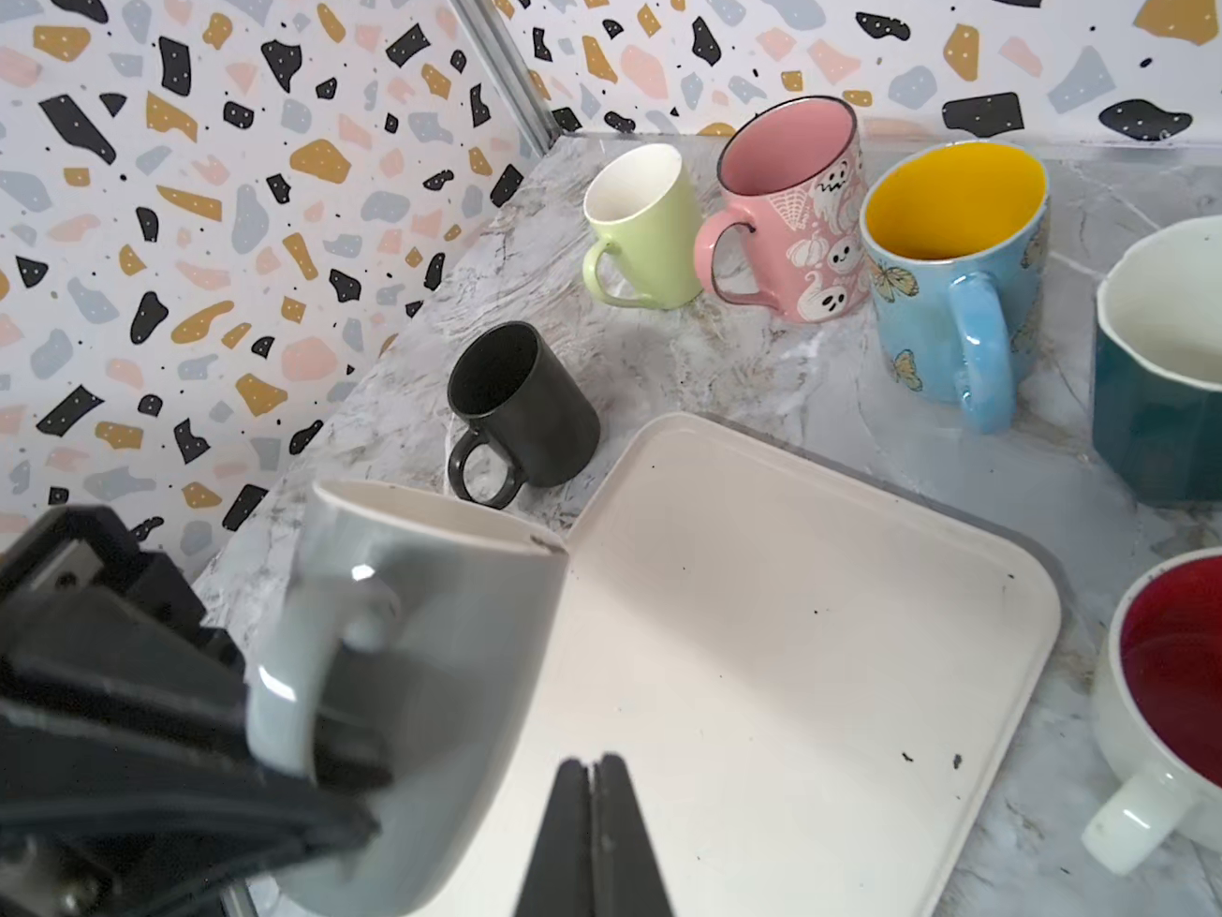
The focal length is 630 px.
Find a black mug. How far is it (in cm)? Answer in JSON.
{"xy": [552, 437], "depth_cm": 46.0}
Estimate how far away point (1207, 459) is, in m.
0.25
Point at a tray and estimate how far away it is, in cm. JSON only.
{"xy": [802, 643], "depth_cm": 34.7}
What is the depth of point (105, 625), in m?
0.14
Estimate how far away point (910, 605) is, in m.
0.33
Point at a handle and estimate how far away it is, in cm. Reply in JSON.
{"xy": [1132, 823], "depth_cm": 20.8}
